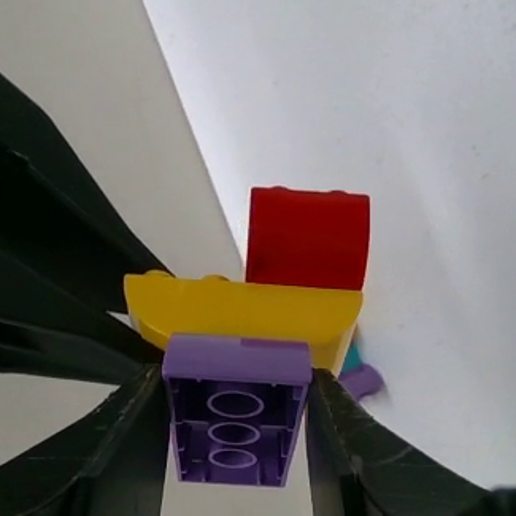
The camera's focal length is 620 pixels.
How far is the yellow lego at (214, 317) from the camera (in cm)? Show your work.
True span: about 5.9 cm
Edges: (129, 309), (352, 332)
Span in pixels = sqrt((352 - 129)^2 + (332 - 309)^2) = 224 px
Distance from the camera = focal length * true span / span in pixels = 620 * 5.9 / 224 = 16.3 cm
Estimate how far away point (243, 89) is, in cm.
48.4
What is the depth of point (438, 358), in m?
0.392
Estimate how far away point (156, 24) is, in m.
0.579
